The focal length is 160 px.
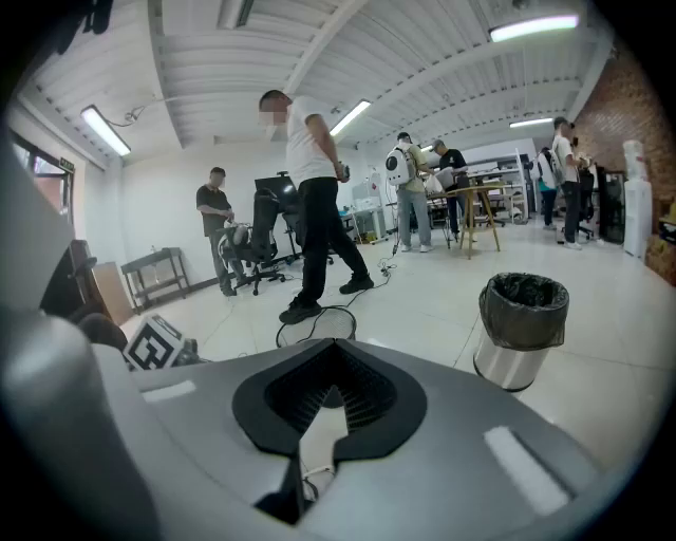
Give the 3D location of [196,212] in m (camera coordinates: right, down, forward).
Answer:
(-2.594, -0.964, 2.283)

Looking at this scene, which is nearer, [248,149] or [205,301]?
[205,301]

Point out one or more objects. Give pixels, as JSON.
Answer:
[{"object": "steel bin", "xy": [520, 329]}]

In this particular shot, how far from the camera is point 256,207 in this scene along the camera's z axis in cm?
146.4

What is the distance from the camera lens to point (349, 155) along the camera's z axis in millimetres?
3951

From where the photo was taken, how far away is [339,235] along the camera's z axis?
107.4 centimetres

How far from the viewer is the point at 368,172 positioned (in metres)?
4.23

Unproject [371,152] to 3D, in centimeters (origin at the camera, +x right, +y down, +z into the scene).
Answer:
(99.4, -340.3, 418.2)

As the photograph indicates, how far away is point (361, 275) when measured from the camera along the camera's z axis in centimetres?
121.8

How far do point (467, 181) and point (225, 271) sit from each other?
297.4 centimetres

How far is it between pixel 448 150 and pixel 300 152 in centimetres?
242.8

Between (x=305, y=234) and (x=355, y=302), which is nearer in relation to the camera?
(x=305, y=234)

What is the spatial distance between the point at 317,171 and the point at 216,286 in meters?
2.70

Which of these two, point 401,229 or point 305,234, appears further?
point 401,229

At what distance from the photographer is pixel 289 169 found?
898 millimetres

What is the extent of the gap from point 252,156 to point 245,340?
353.3 centimetres

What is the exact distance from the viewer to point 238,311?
1275 mm

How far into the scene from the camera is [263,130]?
260.1 cm
